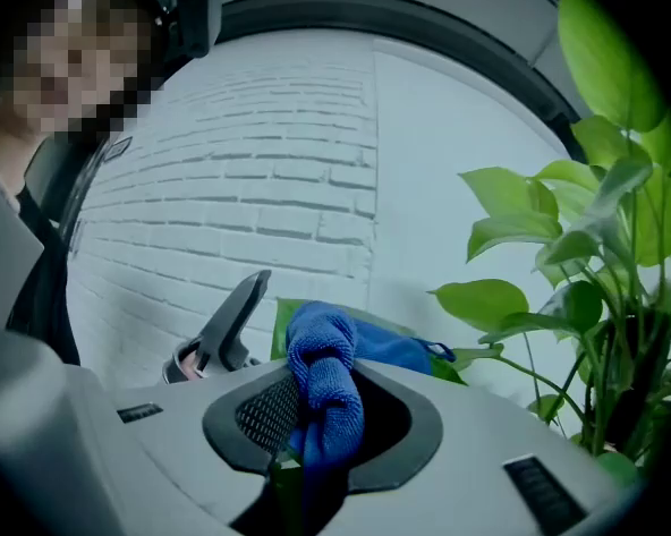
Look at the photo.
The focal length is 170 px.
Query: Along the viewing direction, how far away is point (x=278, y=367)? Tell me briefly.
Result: The camera is 81 millimeters from point (x=278, y=367).
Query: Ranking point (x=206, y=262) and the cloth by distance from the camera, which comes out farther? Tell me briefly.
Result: The farther one is point (x=206, y=262).
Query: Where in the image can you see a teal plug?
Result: I don't see any teal plug in this image.
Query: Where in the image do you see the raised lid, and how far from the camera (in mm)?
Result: I don't see the raised lid anywhere in the frame.
